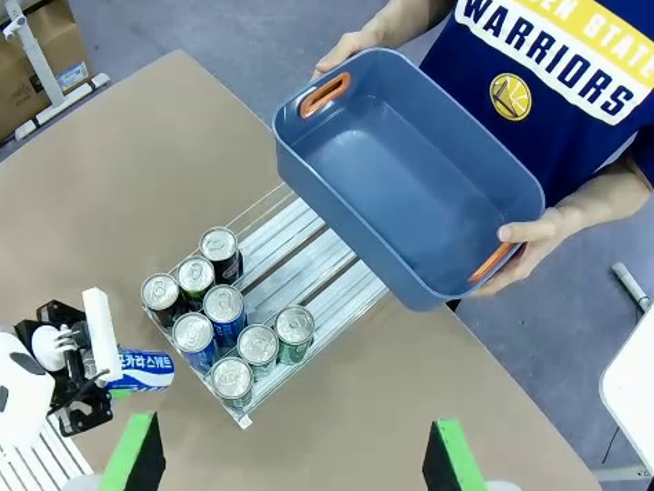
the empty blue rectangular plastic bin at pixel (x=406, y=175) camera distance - 64.7 cm
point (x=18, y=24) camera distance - 139.9 cm
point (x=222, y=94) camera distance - 93.3 cm
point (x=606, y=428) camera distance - 162.4 cm
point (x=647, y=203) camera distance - 208.5 cm
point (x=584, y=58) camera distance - 50.9 cm
